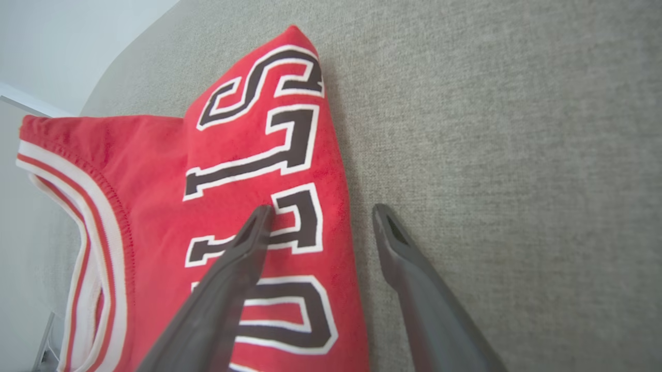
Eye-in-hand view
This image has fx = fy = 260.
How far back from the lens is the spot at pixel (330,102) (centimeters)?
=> Approx. 11.8 centimeters.
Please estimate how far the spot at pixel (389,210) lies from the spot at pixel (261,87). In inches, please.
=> Approx. 3.0 inches.
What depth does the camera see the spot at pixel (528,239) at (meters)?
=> Approx. 0.071 meters.
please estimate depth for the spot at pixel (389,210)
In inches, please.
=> Approx. 3.6 inches.
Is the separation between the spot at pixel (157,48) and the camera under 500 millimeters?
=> Yes.
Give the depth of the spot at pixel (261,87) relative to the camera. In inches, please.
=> Approx. 4.3 inches.
